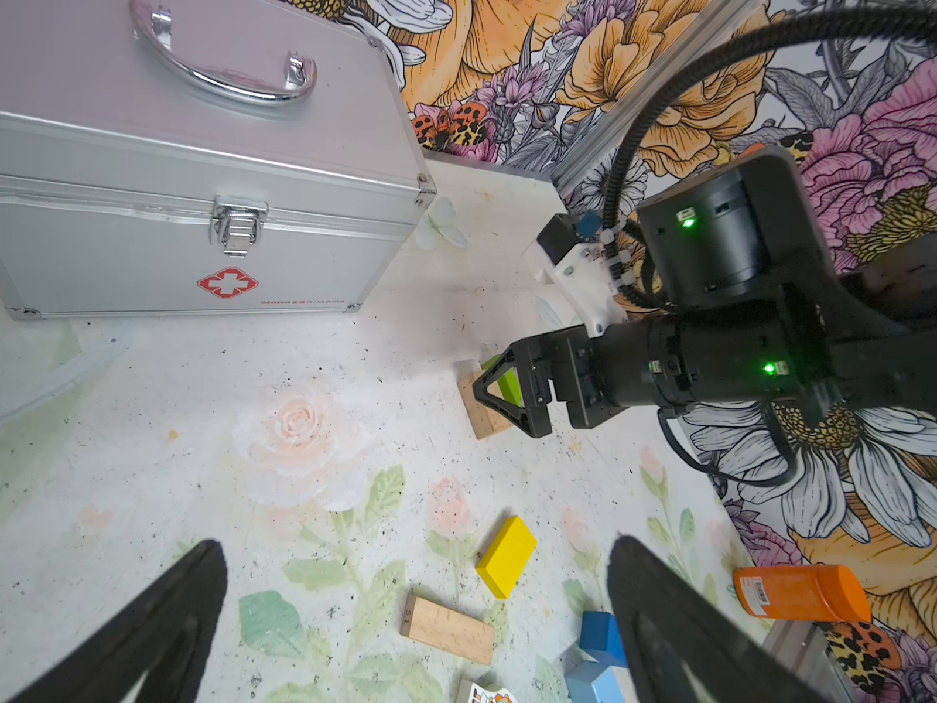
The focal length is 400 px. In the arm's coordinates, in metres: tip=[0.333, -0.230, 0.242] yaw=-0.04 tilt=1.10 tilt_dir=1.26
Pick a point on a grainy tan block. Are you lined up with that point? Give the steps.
Grainy tan block: at (435, 625)
Spot straight below the gripper: (255, 597)
Gap right in the picture ≈ 0.131 m
Gap up in the picture ≈ -0.018 m
Picture right, in the arm's axes = (cos(yaw), sin(yaw)) = (cos(-0.04), sin(-0.04)) = (0.999, -0.040)
Picture up, in the arm's axes = (-sin(yaw), cos(yaw)) = (0.040, 0.999)
Move = gap right * picture right + gap up * picture up = 0.131 * (0.999, -0.040) + (-0.018) * (0.040, 0.999) = (0.130, -0.023) m
Target = tip + move = (0.333, -0.230) + (0.130, -0.023) = (0.463, -0.253) m
Distance to move = sqrt(0.130^2 + (-0.023)^2) = 0.132 m
Lined up (within 0.02 m)? 0.132 >= 0.02, so no
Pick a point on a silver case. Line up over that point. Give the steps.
Silver case: at (80, 157)
Spot straight below the gripper: (255, 597)
Gap right in the picture ≈ -0.135 m
Gap up in the picture ≈ 0.158 m
Picture right, in the arm's axes = (cos(yaw), sin(yaw)) = (cos(-0.04), sin(-0.04)) = (0.999, -0.040)
Picture up, in the arm's axes = (-sin(yaw), cos(yaw)) = (0.040, 0.999)
Move = gap right * picture right + gap up * picture up = -0.135 * (0.999, -0.040) + 0.158 * (0.040, 0.999) = (-0.129, 0.163) m
Target = tip + move = (0.333, -0.230) + (-0.129, 0.163) = (0.204, -0.067) m
Distance to move = sqrt((-0.129)^2 + 0.163^2) = 0.208 m
Already lined up (within 0.02 m)? 0.208 >= 0.02, so no
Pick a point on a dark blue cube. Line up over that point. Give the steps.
Dark blue cube: at (599, 640)
Spot straight below the gripper: (255, 597)
Gap right in the picture ≈ 0.295 m
Gap up in the picture ≈ -0.030 m
Picture right, in the arm's axes = (cos(yaw), sin(yaw)) = (cos(-0.04), sin(-0.04)) = (0.999, -0.040)
Picture up, in the arm's axes = (-sin(yaw), cos(yaw)) = (0.040, 0.999)
Move = gap right * picture right + gap up * picture up = 0.295 * (0.999, -0.040) + (-0.030) * (0.040, 0.999) = (0.294, -0.042) m
Target = tip + move = (0.333, -0.230) + (0.294, -0.042) = (0.627, -0.272) m
Distance to move = sqrt(0.294^2 + (-0.042)^2) = 0.297 m
Already lined up (within 0.02 m)? 0.297 >= 0.02, so no
